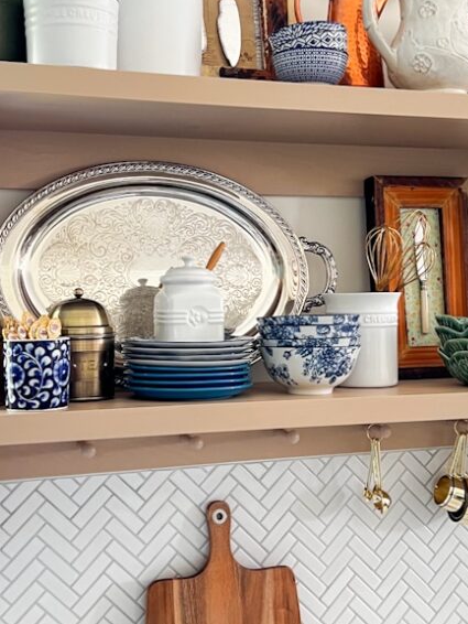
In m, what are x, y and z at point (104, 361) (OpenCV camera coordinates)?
(-0.16, 0.06, 1.21)

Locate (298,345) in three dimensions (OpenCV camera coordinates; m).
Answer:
(0.08, 0.04, 1.21)

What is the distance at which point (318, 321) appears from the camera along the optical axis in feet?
4.00

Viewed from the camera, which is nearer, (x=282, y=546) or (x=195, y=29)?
(x=195, y=29)

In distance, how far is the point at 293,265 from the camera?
140 cm

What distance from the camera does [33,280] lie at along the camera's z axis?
1.29 metres

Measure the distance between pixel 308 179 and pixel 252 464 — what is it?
0.42 meters

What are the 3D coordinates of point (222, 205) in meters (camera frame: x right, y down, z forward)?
(-0.02, -0.15, 1.38)

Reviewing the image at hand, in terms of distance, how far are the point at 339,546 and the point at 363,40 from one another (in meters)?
0.74

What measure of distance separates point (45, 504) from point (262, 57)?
68cm

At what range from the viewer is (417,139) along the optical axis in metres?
1.43

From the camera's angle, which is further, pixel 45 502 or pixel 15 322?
pixel 45 502

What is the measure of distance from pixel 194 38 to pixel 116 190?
240 mm

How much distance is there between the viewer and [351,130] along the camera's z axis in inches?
52.8

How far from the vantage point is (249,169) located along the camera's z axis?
1.41m

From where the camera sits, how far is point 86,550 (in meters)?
1.37

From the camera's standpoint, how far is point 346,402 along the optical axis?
3.93 feet

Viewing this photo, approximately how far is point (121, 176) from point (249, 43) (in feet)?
0.85

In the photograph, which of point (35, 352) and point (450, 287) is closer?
point (35, 352)

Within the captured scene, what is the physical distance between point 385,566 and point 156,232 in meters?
0.62

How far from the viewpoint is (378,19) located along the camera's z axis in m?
1.39
